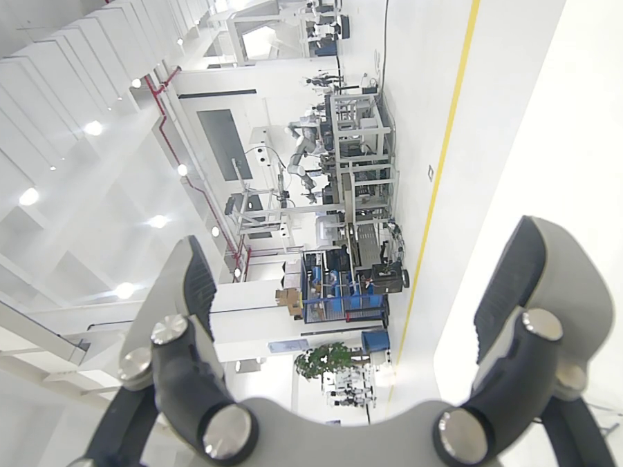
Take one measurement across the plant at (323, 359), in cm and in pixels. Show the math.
Physical span ≈ 115.6 cm
Edges: (295, 369), (350, 351)
Span in pixels = √((350 − 295)² + (369 − 351)²) = 58 px
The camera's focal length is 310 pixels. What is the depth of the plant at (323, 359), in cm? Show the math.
Depth = focal length × physical span ÷ span in pixels = 310 × 115.6 ÷ 58 = 617.9 cm
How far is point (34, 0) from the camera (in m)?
3.130
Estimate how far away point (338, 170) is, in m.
4.419
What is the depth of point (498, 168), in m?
1.697
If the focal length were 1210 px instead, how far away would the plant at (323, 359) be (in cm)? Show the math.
Depth = focal length × physical span ÷ span in pixels = 1210 × 115.6 ÷ 58 = 2411.7 cm
